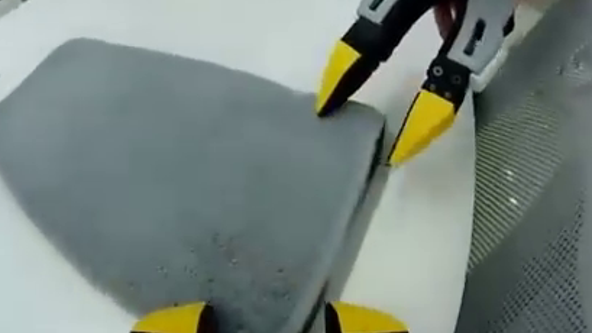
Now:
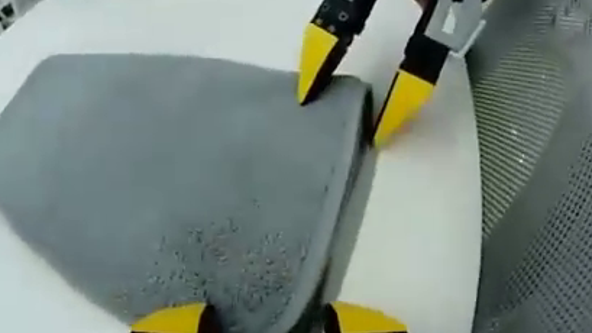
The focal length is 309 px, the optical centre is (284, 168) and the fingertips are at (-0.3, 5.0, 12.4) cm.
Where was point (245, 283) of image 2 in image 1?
[254, 287]
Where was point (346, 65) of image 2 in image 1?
[365, 93]
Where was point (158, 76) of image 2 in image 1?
[183, 77]
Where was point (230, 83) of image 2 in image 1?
[251, 95]
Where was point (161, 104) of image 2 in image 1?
[184, 106]
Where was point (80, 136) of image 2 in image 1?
[100, 124]
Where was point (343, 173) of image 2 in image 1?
[353, 194]
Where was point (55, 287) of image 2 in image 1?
[59, 270]
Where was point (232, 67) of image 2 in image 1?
[253, 80]
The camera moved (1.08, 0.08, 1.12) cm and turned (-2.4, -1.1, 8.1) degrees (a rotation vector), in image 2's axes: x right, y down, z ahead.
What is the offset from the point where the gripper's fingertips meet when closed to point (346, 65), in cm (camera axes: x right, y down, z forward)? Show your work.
Same point in image 1: (365, 93)
Lens distortion: too large to triangulate
Depth by eye: about 22.9 cm
Right of the camera: about 4.8 cm
Down from the camera: about -8.1 cm
Offset = (right, down, depth) - fingertips = (4.8, -8.1, 22.9) - (-0.3, 5.0, 12.4) = (5.1, -13.1, 10.5) cm
Would closing now pinch that exact spot? no
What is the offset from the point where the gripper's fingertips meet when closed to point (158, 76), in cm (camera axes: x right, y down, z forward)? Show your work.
Same point in image 1: (183, 77)
Lens distortion: too large to triangulate
Depth by eye: about 21.7 cm
Right of the camera: about -9.8 cm
Down from the camera: about -7.2 cm
Offset = (right, down, depth) - fingertips = (-9.8, -7.2, 21.7) - (-0.3, 5.0, 12.4) = (-9.5, -12.2, 9.3) cm
Would closing now pinch that exact spot? no
